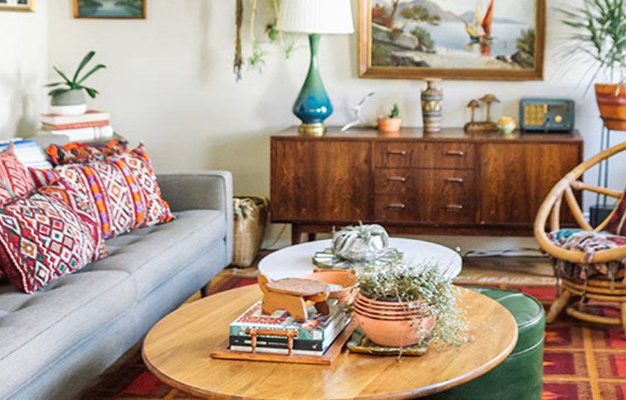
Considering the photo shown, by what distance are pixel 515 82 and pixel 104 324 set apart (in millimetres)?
2922

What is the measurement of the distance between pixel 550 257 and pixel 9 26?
9.91 ft

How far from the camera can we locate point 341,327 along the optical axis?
2383mm

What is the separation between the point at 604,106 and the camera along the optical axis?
4.51 m

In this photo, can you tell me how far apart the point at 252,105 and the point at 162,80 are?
546mm

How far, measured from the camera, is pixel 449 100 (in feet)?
16.3

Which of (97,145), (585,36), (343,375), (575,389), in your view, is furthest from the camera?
(585,36)

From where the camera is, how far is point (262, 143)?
203 inches

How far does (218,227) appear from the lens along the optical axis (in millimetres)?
3962

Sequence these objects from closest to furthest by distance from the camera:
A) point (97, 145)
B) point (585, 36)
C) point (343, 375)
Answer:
point (343, 375), point (97, 145), point (585, 36)

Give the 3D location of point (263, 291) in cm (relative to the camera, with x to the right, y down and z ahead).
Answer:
(-13, 24, 238)

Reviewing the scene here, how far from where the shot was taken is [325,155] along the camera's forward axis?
459 cm

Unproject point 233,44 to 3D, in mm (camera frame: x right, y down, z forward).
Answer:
(-447, -872, 5058)

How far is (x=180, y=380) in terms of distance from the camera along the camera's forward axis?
2089mm

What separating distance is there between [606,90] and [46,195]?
281 cm

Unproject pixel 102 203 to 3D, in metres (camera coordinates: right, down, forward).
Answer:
(-0.81, 0.01, 3.47)

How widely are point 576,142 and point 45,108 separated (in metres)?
2.96

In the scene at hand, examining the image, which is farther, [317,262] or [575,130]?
[575,130]

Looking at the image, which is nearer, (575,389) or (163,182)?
(575,389)

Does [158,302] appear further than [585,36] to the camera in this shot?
No

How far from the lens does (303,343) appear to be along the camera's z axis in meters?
2.21

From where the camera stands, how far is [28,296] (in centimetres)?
270

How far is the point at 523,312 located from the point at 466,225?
5.68 ft
